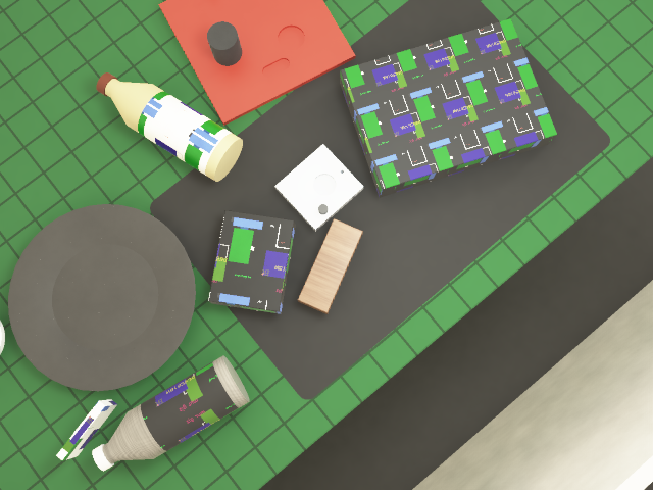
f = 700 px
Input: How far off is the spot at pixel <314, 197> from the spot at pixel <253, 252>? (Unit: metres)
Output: 0.116
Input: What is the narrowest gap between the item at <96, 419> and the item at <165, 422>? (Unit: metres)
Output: 0.018
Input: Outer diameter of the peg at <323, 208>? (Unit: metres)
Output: 0.013
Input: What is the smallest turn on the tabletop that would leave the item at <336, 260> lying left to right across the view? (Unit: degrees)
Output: 66
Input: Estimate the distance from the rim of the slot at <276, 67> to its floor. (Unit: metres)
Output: 0.004
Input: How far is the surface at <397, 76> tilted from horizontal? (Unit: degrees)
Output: 0
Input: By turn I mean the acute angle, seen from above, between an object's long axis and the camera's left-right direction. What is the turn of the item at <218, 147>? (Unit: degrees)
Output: 33
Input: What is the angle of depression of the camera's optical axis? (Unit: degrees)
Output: 79
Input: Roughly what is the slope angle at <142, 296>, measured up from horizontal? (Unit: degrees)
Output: 0
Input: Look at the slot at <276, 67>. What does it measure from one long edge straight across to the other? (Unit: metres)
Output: 0.019
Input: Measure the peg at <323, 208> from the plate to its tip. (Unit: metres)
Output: 0.010
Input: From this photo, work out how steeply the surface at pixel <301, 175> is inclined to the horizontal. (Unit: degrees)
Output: 0
